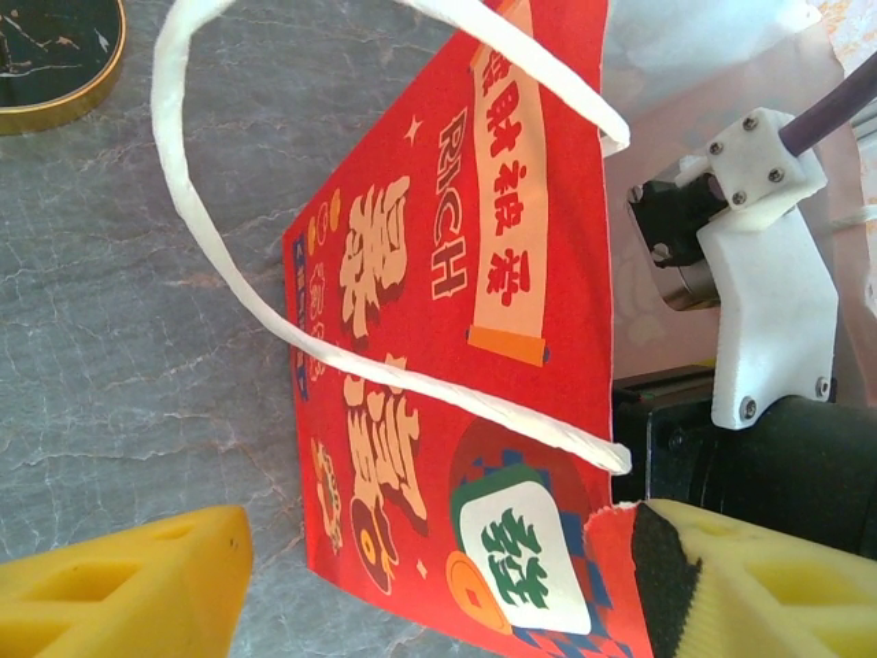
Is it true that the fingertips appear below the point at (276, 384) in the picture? Yes.
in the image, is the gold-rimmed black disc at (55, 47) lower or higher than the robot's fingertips In the image, the gold-rimmed black disc at (55, 47) appears higher than the robot's fingertips.
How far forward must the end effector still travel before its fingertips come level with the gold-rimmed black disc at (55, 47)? 27.1 cm ahead.
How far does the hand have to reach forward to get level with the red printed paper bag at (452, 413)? 5.8 cm from the fingertips.
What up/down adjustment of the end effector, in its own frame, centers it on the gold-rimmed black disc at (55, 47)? Move 8.4 cm up.
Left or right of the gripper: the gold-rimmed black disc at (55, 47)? Going by the photo, left.
